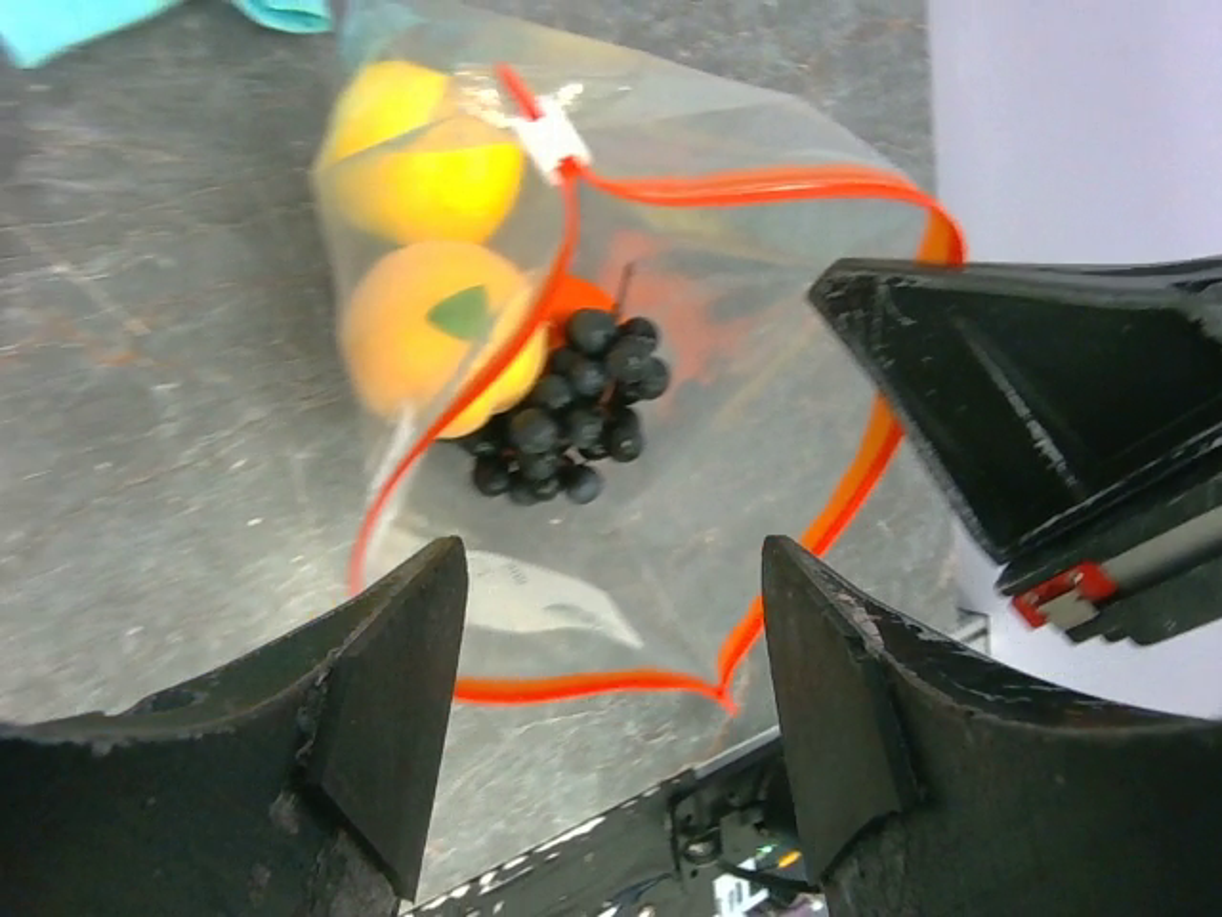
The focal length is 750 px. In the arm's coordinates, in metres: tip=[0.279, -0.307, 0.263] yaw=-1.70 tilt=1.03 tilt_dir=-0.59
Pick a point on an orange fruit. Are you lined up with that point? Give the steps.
Orange fruit: pixel (434, 304)
Where the gripper would land if lowered vertically: (299, 500)
Offset right in the image ≈ 0.016 m
Offset up in the image ≈ 0.073 m
Image right, in the arm's axes = (cos(yaw), sin(yaw)) = (cos(-1.70), sin(-1.70)) = (-0.129, -0.992)
Image up, in the arm's axes = (-sin(yaw), cos(yaw)) = (0.992, -0.129)
Move = offset right × image right + offset up × image up = 0.016 × (-0.129, -0.992) + 0.073 × (0.992, -0.129) = (0.070, -0.025) m
New position = tip + move = (0.279, -0.307) + (0.070, -0.025) = (0.349, -0.332) m
Distance to move = √(0.070² + (-0.025)²) = 0.074 m
Lined up (within 0.02 m)? 0.074 ≥ 0.02, so no
